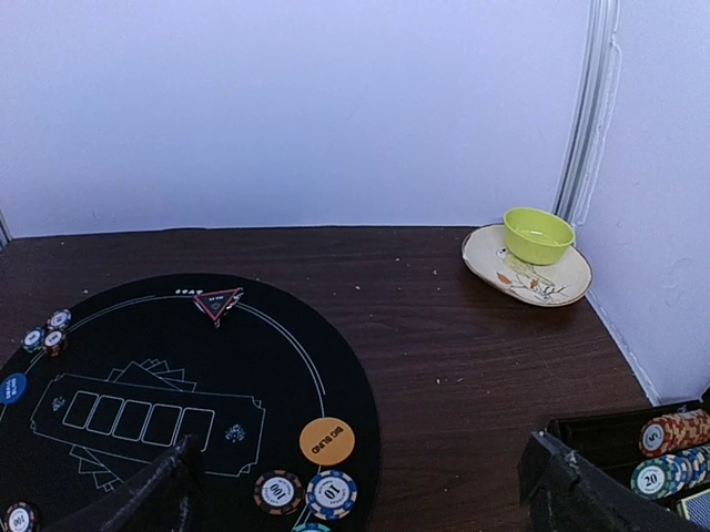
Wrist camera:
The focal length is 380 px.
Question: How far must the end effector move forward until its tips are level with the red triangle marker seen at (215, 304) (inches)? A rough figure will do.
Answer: 13

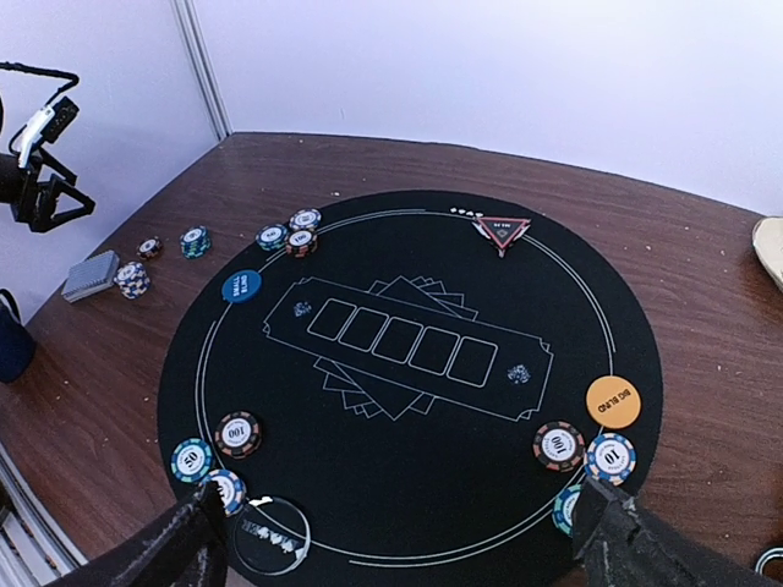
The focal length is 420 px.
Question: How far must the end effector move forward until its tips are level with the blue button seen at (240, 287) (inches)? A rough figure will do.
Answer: 13

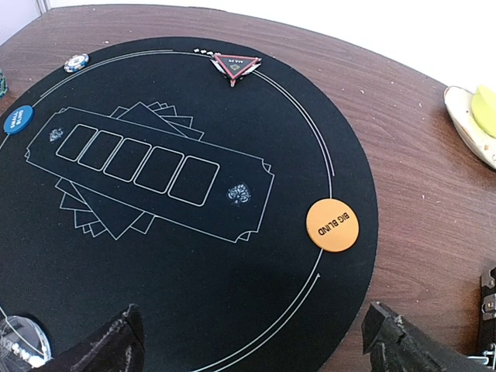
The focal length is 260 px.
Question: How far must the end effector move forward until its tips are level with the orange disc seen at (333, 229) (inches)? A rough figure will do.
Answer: 5

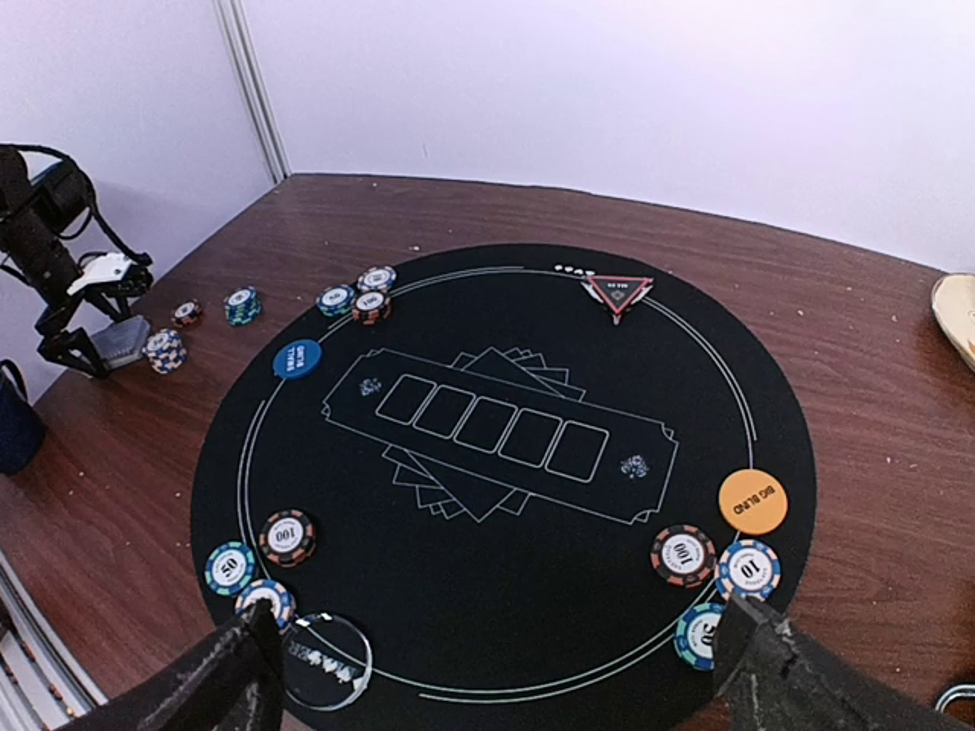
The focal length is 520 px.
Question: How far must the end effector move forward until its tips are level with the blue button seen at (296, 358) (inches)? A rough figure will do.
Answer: 14

